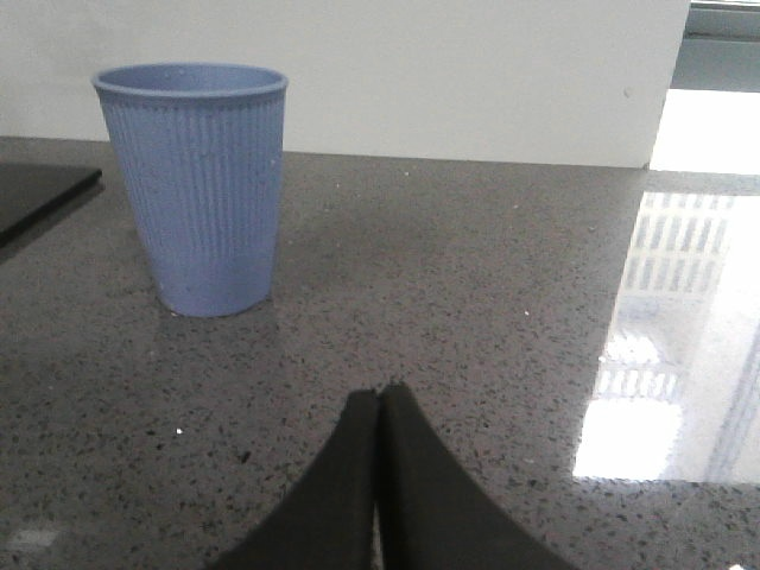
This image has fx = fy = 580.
Left or right: which way must the jaws travel to line up with the light blue ribbed cup at (x=200, y=185)? Tell me briefly.
Left, that's it.
How much does the wrist need to advance for the fingertips to be even with the light blue ribbed cup at (x=200, y=185)? Answer in a sentence.
The light blue ribbed cup at (x=200, y=185) is 0.143 m ahead.
